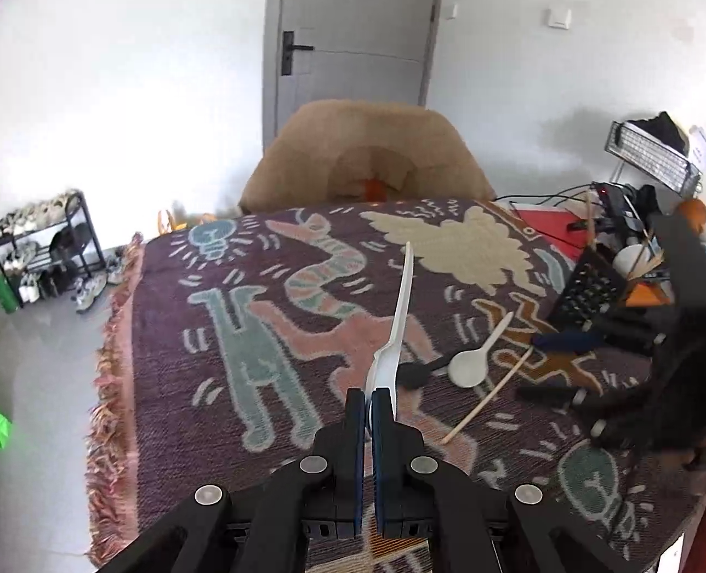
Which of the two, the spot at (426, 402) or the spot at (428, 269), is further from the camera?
the spot at (428, 269)

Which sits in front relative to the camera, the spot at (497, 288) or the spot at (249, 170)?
the spot at (497, 288)

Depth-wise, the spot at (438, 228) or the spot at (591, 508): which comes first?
the spot at (591, 508)

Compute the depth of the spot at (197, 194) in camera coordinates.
64.1 inches

